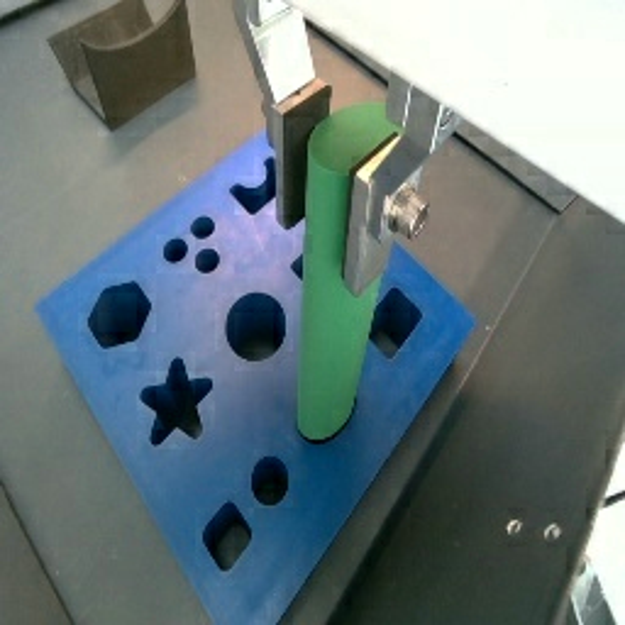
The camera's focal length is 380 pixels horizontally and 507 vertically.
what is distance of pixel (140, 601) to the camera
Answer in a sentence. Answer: The estimated depth of pixel (140, 601) from the camera is 24.3 centimeters.
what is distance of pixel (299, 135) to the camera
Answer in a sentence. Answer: The estimated depth of pixel (299, 135) from the camera is 13.4 centimeters.
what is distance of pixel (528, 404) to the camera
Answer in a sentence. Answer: The estimated depth of pixel (528, 404) from the camera is 22.2 centimeters.
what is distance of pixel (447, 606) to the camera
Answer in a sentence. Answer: The estimated depth of pixel (447, 606) from the camera is 16.8 centimeters.
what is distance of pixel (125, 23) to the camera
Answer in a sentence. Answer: The estimated depth of pixel (125, 23) from the camera is 46.8 centimeters.
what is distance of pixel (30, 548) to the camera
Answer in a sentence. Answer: The estimated depth of pixel (30, 548) from the camera is 24.5 centimeters.
